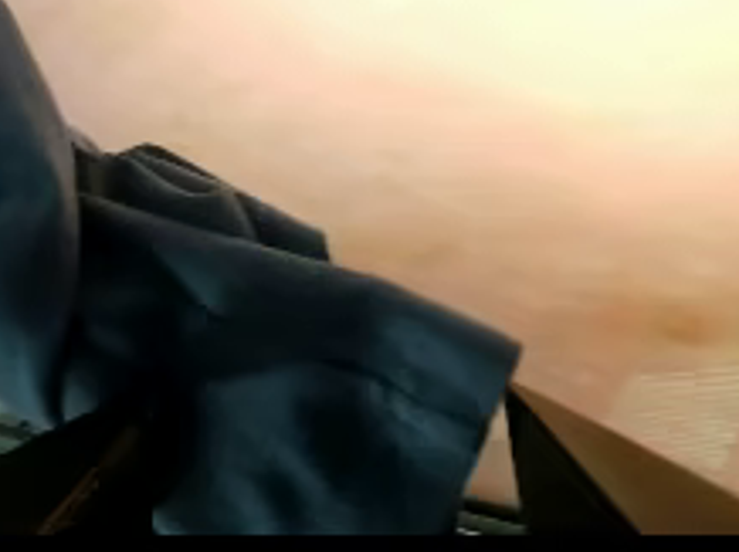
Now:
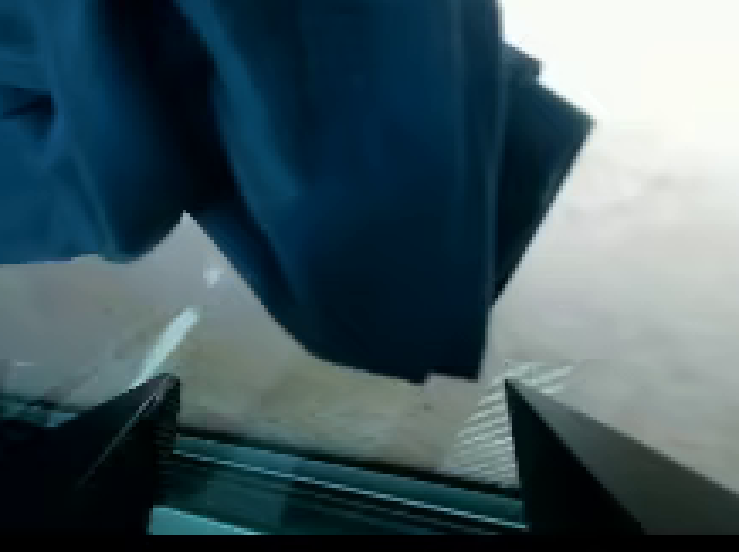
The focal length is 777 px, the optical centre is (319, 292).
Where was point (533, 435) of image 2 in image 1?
on the gripper
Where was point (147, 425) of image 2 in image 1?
on the gripper
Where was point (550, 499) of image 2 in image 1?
on the gripper
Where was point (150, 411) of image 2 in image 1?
on the gripper
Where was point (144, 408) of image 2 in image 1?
on the gripper
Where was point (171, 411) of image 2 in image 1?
on the gripper
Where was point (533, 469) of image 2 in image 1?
on the gripper
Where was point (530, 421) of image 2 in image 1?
on the gripper
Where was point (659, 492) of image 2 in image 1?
on the gripper
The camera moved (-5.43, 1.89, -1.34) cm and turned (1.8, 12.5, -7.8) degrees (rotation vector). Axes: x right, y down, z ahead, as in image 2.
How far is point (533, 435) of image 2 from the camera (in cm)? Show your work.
In image 1: it moves with the camera, so can't triangulate
Depth: about 14.8 cm
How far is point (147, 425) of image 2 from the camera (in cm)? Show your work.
In image 1: it moves with the camera, so can't triangulate
Depth: about 14.6 cm
